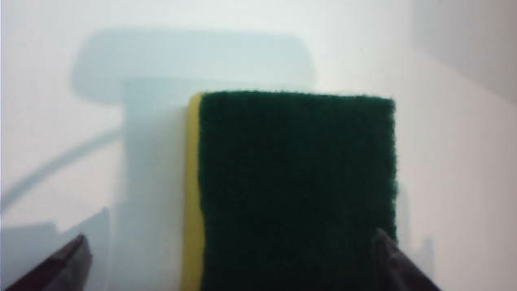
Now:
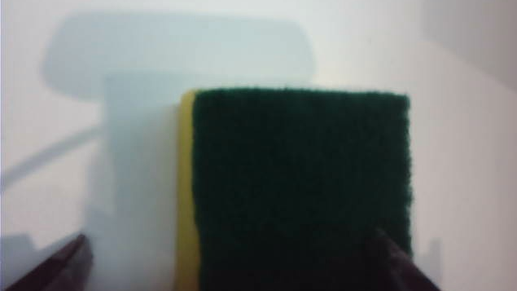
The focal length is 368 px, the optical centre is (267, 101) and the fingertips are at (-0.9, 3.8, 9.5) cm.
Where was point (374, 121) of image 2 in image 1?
[362, 121]
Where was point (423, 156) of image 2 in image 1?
[411, 156]
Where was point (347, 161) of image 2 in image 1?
[337, 158]
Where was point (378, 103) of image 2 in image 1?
[365, 105]
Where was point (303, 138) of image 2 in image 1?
[297, 136]
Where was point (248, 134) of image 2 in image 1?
[249, 130]
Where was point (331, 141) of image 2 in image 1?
[323, 139]
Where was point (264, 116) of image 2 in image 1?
[263, 115]
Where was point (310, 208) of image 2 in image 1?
[305, 198]
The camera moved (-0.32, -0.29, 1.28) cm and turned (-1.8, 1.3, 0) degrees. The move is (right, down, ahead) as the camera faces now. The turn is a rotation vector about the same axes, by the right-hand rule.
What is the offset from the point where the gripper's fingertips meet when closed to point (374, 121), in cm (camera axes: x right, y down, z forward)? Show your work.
Same point in image 1: (362, 121)
Lens distortion: small
Corrected for the turn = (362, 121) rotated by (1.8, -1.3, 0) degrees = (353, 109)
Shift in x = 353 - 374 = -21 px
Pixels from centre = 353 - 267 = 86 px
Depth = (focal length · move right - pixels from centre · move ahead) / shift = (368 · (-0.32) - 86 · 1.28) / (-21) = (-117.76 - 110.08) / (-21) = -227.84 / (-21) = 10.8 cm
Right of the camera = (x - centre x) · depth / focal length = (374 - 267) · 10.8 / 368 = 3.1 cm
Down from the camera = (y - centre y) · depth / focal length = (121 - 101) · 10.8 / 368 = 0.6 cm
From the fingertips = (right, down, depth) - fingertips = (3.1, 0.6, 10.8) - (-0.9, 3.8, 9.5) = (4.0, -3.2, 1.3) cm
Between the fingers? no
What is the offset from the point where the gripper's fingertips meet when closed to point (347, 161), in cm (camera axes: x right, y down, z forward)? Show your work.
Same point in image 1: (337, 158)
Lens distortion: small
Corrected for the turn = (337, 158) rotated by (1.8, -1.3, 0) degrees = (328, 146)
Shift in x = 328 - 347 = -19 px
Pixels from centre = 328 - 267 = 61 px
Depth = (focal length · move right - pixels from centre · move ahead) / shift = (368 · (-0.32) - 61 · 1.28) / (-19) = (-117.76 - 78.08) / (-19) = -195.84 / (-19) = 10.3 cm
Right of the camera = (x - centre x) · depth / focal length = (347 - 267) · 10.3 / 368 = 2.2 cm
Down from the camera = (y - centre y) · depth / focal length = (161 - 101) · 10.3 / 368 = 1.7 cm
From the fingertips = (right, down, depth) - fingertips = (2.2, 1.7, 10.3) - (-0.9, 3.8, 9.5) = (3.1, -2.1, 0.8) cm
Between the fingers? no
